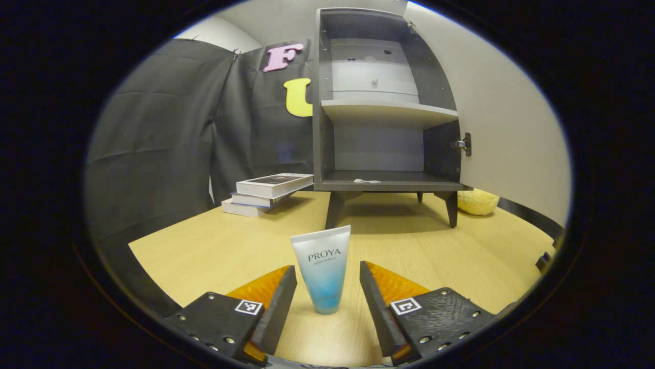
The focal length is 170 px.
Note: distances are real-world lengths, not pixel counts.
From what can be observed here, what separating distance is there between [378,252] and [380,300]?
0.263 metres

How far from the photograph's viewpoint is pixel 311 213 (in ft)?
2.018

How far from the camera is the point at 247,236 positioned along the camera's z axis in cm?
41.2

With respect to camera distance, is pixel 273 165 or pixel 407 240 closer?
pixel 407 240

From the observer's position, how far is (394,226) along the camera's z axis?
43.1 cm

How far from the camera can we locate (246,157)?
1036 mm

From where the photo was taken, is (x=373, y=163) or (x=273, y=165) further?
(x=273, y=165)

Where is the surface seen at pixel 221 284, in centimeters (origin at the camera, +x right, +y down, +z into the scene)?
(-19.5, 20.6, 20.5)

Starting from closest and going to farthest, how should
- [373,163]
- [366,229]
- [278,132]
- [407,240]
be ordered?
[407,240]
[366,229]
[373,163]
[278,132]

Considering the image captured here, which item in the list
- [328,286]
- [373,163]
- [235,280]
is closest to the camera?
[328,286]

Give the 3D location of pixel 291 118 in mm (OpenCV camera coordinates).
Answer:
(-212, -483, 932)

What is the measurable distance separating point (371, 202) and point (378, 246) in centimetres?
33.8

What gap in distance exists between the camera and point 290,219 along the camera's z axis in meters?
0.557

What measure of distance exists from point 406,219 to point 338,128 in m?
0.464

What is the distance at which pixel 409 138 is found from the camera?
60.1cm

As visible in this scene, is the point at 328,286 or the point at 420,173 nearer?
the point at 328,286

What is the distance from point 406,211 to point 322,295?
1.641 feet

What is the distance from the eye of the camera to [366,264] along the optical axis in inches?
5.41

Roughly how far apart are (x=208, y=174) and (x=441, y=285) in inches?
52.67

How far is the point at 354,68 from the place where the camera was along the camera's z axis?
56.9cm

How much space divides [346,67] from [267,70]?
2.352 ft

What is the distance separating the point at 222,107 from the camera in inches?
36.77

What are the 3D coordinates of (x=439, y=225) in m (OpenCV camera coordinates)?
(0.347, 0.135, 0.396)
